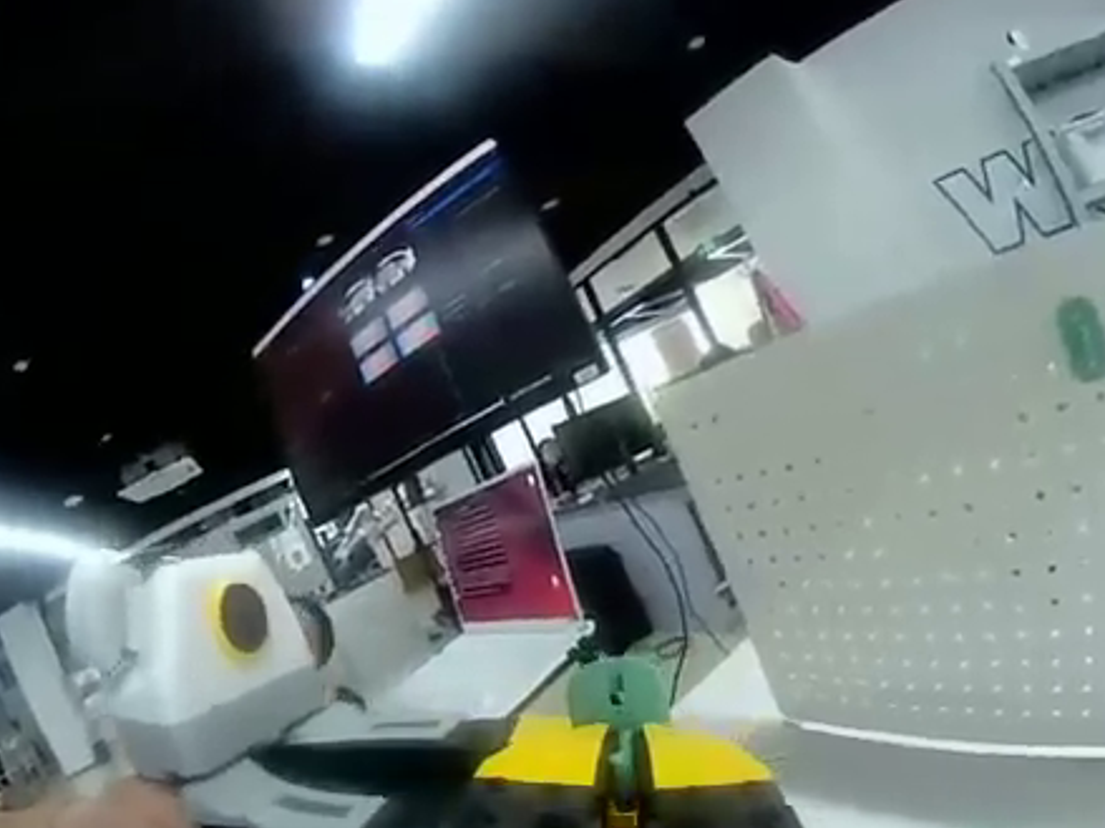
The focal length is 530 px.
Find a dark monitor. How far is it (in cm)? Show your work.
Pixel: (602, 439)
Opposite edges: (594, 409), (618, 466)
Size in pixels = sqrt((618 - 594)^2 + (466 - 409)^2) = 62 px
Physical size: about 38.7 cm
Depth = focal length * physical size / size in pixels = 530 * 38.7 / 62 = 330.8 cm
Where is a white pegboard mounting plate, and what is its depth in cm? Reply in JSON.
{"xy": [990, 552], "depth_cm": 28.5}
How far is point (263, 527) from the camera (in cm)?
491.3
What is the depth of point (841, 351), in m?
0.32
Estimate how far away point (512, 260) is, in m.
0.61
